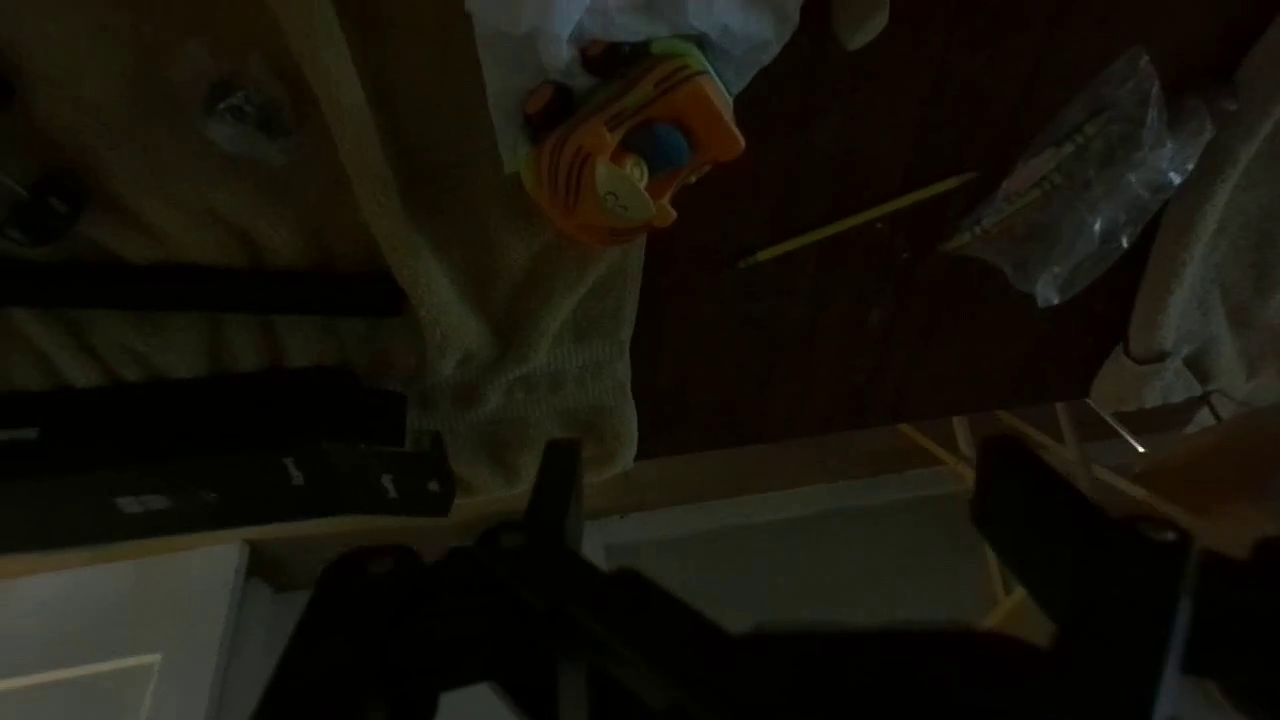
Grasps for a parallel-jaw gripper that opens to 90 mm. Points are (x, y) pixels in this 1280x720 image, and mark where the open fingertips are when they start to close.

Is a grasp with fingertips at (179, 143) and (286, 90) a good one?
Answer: Yes

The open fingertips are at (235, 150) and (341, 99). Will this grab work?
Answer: No

